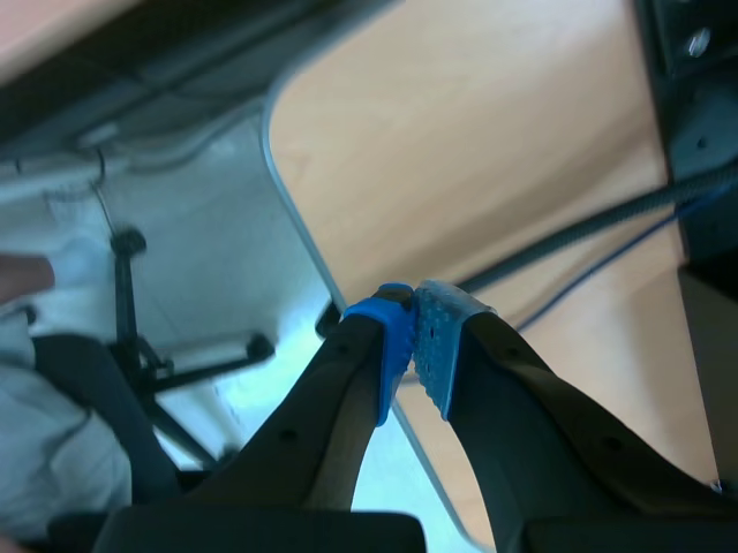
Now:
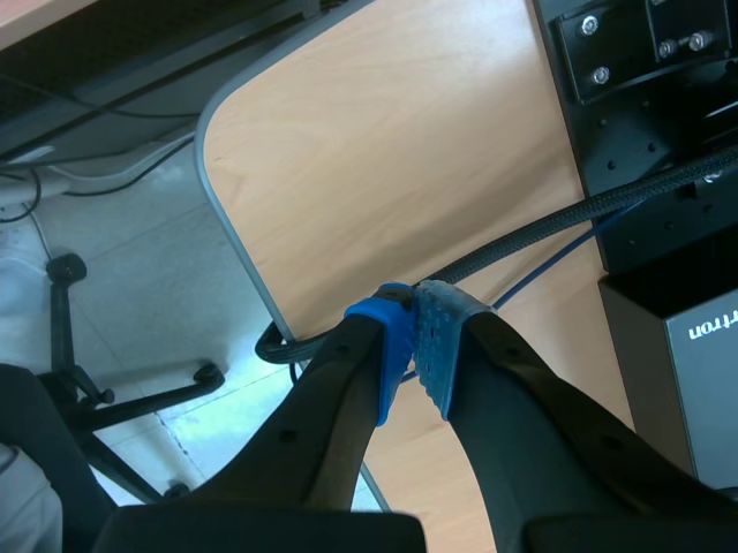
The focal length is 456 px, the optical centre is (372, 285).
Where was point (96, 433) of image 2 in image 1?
[155, 398]
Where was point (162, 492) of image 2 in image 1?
[216, 455]
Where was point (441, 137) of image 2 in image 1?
[512, 115]
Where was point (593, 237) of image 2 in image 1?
[675, 223]
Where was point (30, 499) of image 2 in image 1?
[103, 456]
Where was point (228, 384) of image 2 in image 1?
[278, 355]
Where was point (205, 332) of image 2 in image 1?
[257, 305]
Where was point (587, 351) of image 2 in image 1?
[659, 342]
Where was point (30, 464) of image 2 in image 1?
[102, 425]
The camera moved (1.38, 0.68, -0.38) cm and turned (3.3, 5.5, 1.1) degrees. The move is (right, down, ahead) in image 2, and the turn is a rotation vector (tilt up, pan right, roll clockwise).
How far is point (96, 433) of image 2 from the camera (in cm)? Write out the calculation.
In image 1: (155, 398)
Lens distortion: small
With the camera's turn undone = (155, 398) rotated by (-3.3, -5.5, -1.1) degrees = (97, 438)
Parallax in y = 438 - 433 = 5 px, too small to triangulate
Depth by eye: about 126.2 cm
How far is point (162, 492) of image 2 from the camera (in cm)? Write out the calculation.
In image 1: (216, 455)
Lens distortion: small
With the camera's turn undone = (216, 455) rotated by (-3.3, -5.5, -1.1) degrees = (165, 497)
Parallax in y = 497 - 492 = 5 px, too small to triangulate
Depth by eye: about 134.0 cm
